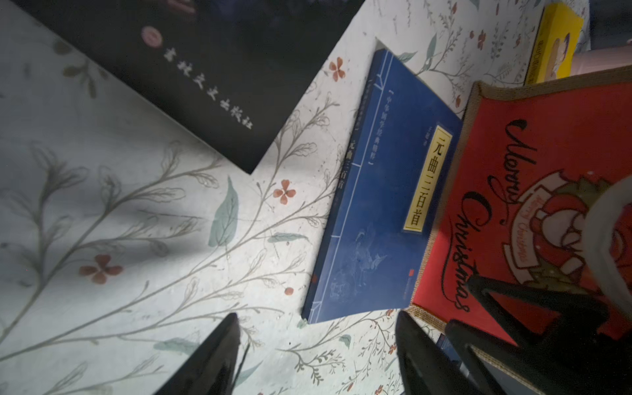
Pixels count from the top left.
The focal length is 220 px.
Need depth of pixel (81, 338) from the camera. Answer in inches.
About 3.7 inches.

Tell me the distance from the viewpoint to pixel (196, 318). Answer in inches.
About 4.7 inches.

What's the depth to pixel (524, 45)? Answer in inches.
About 11.5 inches.

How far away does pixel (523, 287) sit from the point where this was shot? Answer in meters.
About 0.170 meters.

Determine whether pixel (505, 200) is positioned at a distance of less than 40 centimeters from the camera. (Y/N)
Y.

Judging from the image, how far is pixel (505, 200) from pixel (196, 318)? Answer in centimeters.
About 25.9 centimeters.

